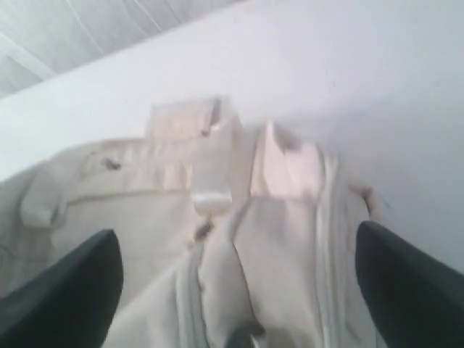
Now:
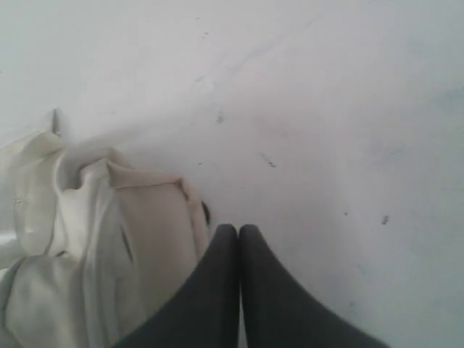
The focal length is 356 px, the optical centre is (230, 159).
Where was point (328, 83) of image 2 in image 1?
[449, 137]
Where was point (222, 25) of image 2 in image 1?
[347, 82]
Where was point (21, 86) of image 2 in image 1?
[155, 115]
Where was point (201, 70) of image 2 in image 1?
[322, 116]
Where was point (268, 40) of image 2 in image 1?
[390, 98]
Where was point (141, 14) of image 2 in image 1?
[272, 69]
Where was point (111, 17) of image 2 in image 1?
[244, 70]
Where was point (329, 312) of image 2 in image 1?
on the gripper
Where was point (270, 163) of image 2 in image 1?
[385, 201]
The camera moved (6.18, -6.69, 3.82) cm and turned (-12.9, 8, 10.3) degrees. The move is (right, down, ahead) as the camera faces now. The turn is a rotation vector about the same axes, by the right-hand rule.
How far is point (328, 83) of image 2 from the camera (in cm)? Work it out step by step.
Match in image 1: (449, 137)
Lens distortion: small
Corrected for the turn = (449, 137) rotated by (12.9, -8, -10.3) degrees = (380, 25)
Shift in y = 25 - 83 = -58 px
Pixels from centre = 25 - 159 = -134 px
Depth = (focal length * move down - pixels from centre * move ahead) / shift = (356 * (-6.69) - (-134) * 3.82) / (-58) = (-2381.64 - (-511.88)) / (-58) = -1869.76 / (-58) = 32.2 cm
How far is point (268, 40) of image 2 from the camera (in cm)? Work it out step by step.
Match in image 1: (390, 98)
Lens distortion: small
Corrected for the turn = (390, 98) rotated by (12.9, -8, -10.3) degrees = (322, -8)
Shift in x = 322 - 268 = 54 px
Pixels from centre = 322 - 230 = 92 px
Depth = (focal length * move right - pixels from centre * move ahead) / shift = (356 * 6.18 - 92 * 3.82) / 54 = (2200.08 - 351.44) / 54 = 1848.64 / 54 = 34.2 cm
